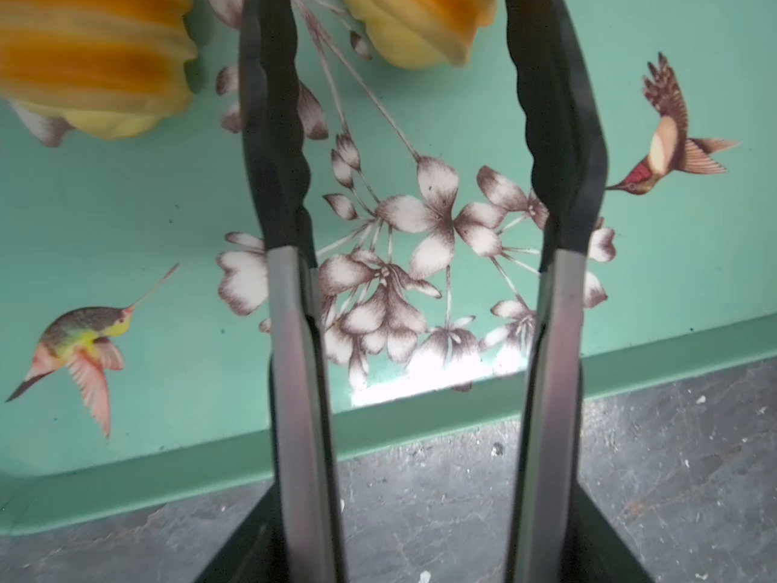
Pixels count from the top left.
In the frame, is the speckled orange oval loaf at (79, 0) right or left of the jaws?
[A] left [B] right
A
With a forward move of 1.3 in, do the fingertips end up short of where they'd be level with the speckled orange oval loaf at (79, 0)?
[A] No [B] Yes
B
